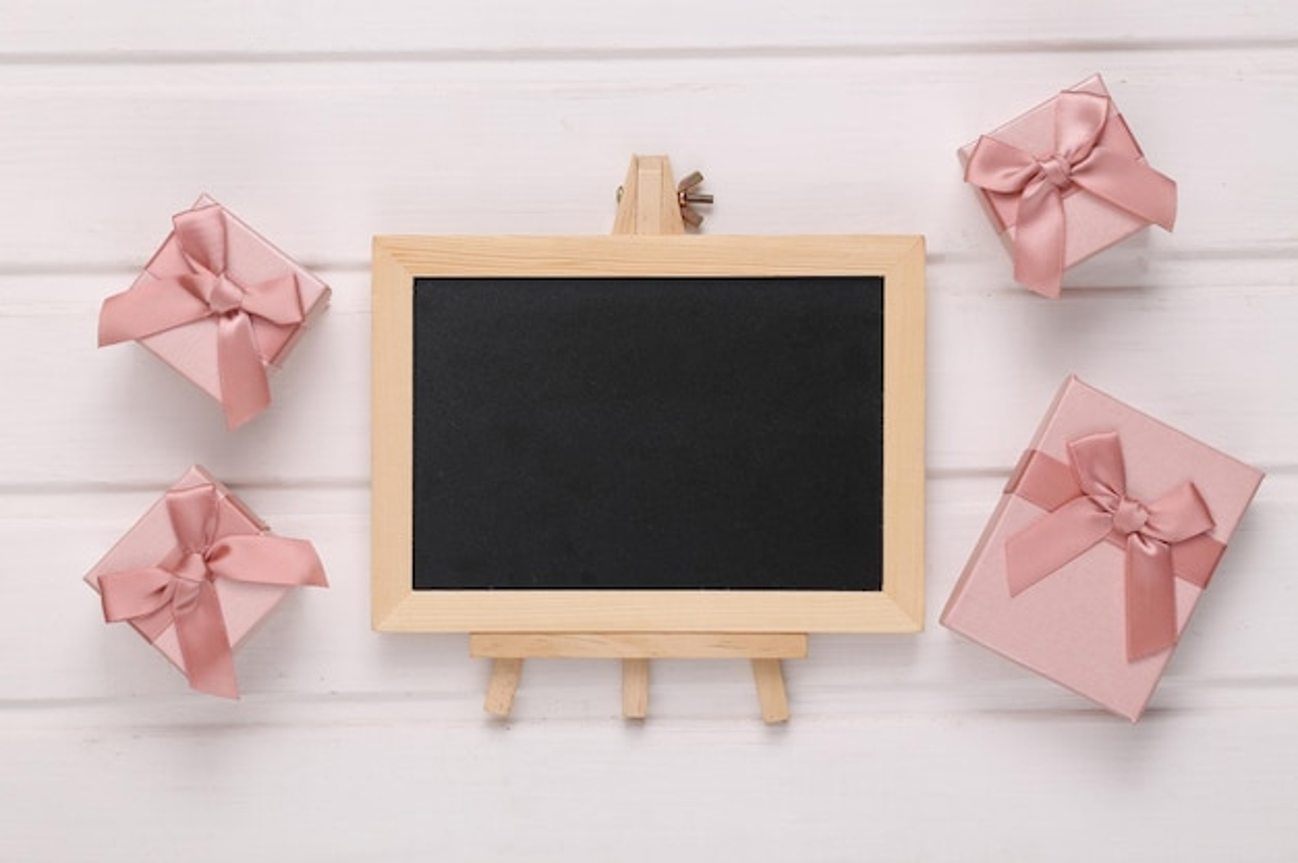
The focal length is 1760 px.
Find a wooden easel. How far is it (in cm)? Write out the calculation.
Pixel: (635, 650)
Edge pixels: (639, 716), (656, 156)
Apparent size = √((656 - 639)² + (716 - 156)²) = 560 px
Real size ≈ 18.4 cm
Depth = focal length · real size / apparent size = 1760 · 18.4 / 560 = 57.8 cm
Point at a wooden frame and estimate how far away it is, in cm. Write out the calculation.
Pixel: (654, 604)
Edge pixels: (372, 442), (923, 434)
Apparent size = √((923 - 372)² + (442 - 434)²) = 551 px
Real size ≈ 18.0 cm
Depth = focal length · real size / apparent size = 1760 · 18.0 / 551 = 57.5 cm
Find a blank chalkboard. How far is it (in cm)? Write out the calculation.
Pixel: (647, 432)
Edge pixels: (374, 436), (921, 432)
Apparent size = √((921 - 374)² + (436 - 432)²) = 547 px
Real size ≈ 17.9 cm
Depth = focal length · real size / apparent size = 1760 · 17.9 / 547 = 57.6 cm
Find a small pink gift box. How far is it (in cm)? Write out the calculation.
Pixel: (1099, 548)
Edge pixels: (1033, 669), (1166, 428)
Apparent size = √((1166 - 1033)² + (669 - 428)²) = 275 px
Real size ≈ 8.9 cm
Depth = focal length · real size / apparent size = 1760 · 8.9 / 275 = 57.0 cm
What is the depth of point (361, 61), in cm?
59.5
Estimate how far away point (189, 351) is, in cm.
57.1
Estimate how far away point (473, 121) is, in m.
0.595
